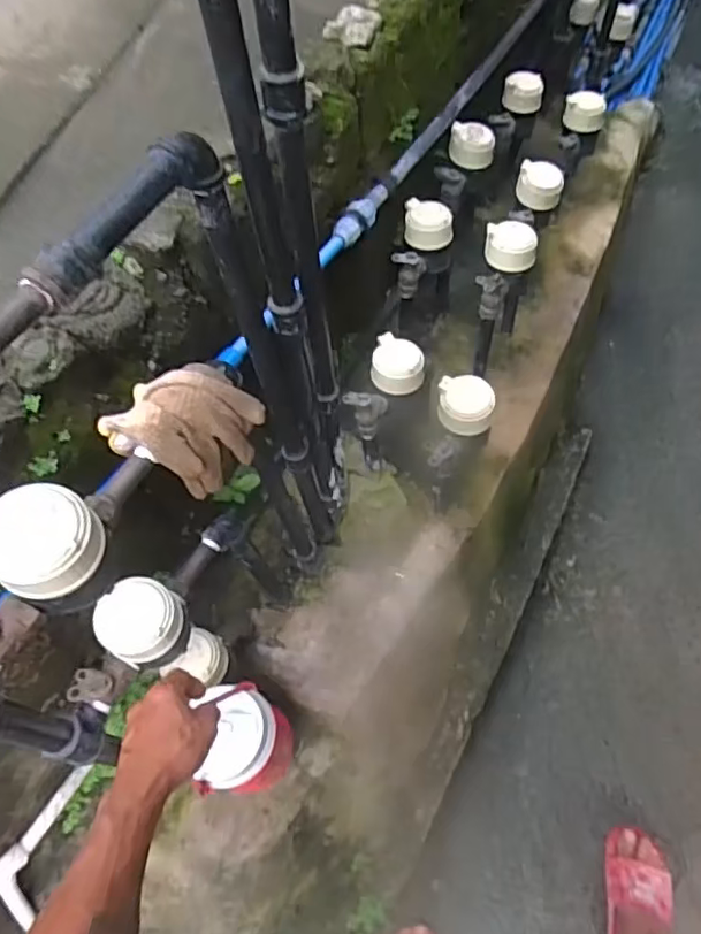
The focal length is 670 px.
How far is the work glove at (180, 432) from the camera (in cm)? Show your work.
Edges: (146, 382), (248, 465)
Real size: about 13.2 cm
Apparent size = sqrt((248 - 146)^2 + (465 - 382)^2) = 132 px
Depth = focal length * real size / apparent size = 670 * 13.2 / 132 = 67.0 cm
